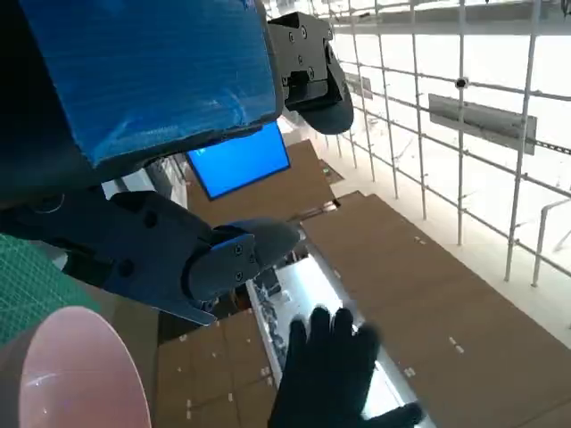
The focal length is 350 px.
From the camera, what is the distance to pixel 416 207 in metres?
4.12

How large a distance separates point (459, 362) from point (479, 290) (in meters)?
0.66

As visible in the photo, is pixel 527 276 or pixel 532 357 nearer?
pixel 532 357

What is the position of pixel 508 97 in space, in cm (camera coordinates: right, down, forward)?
(174.0, -92.4, 269.5)

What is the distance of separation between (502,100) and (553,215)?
990 millimetres

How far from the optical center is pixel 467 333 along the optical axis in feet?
7.66

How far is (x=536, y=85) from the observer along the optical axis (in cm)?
246.2

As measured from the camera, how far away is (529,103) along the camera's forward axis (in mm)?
2559

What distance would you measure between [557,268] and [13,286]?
3.54 m

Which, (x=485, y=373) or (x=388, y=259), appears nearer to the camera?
(x=485, y=373)

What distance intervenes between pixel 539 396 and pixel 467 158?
2127 millimetres

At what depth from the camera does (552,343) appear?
2.15m

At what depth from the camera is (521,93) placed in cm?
258.9

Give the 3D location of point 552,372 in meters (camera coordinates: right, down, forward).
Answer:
(1.561, 0.909, 2.017)

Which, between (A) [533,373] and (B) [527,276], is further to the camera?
(B) [527,276]

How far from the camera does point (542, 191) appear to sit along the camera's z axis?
2.73 m

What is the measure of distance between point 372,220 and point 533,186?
4.574 ft

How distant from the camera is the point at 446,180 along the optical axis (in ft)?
12.08

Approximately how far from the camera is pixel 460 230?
138.26 inches

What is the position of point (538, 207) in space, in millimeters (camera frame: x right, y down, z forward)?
(2053, -72, 2800)

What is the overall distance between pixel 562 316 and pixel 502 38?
2.11 m
